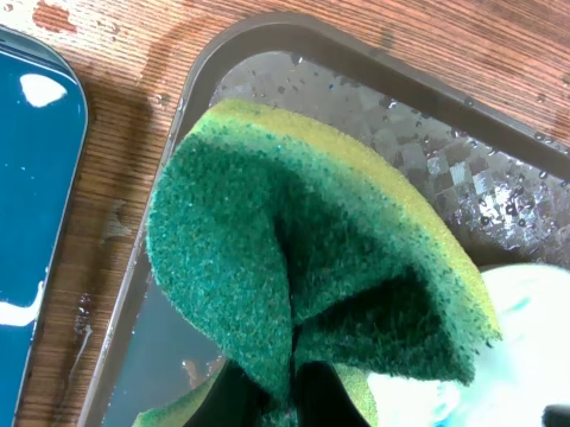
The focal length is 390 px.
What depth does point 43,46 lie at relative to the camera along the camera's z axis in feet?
0.545

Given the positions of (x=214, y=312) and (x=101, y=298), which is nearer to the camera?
(x=214, y=312)

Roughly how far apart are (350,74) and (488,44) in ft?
0.270

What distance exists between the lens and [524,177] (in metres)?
0.234

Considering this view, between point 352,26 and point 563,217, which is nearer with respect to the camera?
point 352,26

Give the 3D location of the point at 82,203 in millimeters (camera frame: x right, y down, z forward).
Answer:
(-99, -5, 186)

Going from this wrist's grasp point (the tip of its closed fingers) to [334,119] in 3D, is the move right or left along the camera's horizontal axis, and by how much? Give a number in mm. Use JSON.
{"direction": "right", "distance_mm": 27}

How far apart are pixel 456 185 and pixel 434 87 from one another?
0.061 metres

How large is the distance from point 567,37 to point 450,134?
88mm

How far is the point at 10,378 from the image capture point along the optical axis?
201 millimetres

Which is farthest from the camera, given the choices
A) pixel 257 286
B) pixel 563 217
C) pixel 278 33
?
pixel 563 217

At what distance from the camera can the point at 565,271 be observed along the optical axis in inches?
10.32

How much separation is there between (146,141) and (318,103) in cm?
8.7

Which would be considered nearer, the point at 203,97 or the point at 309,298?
the point at 309,298

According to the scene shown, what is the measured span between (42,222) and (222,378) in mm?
157

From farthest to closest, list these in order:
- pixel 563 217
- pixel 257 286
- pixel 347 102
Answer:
pixel 563 217, pixel 347 102, pixel 257 286

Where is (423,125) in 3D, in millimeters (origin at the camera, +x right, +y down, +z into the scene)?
(75, -48, 211)

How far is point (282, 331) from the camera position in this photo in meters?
0.073

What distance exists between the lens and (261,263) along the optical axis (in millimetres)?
73

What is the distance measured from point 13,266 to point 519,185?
28.3 cm

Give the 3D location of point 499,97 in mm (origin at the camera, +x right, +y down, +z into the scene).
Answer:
(122, -66, 220)

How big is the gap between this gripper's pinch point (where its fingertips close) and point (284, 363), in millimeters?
23

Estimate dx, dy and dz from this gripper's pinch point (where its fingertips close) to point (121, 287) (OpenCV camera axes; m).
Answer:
(-0.083, 0.005, 0.103)

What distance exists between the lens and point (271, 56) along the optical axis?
185 millimetres

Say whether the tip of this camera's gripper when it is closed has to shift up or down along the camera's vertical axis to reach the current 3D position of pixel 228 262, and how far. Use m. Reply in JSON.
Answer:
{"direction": "up", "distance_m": 0.025}

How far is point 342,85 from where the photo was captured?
196 mm

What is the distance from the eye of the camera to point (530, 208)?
0.241 meters
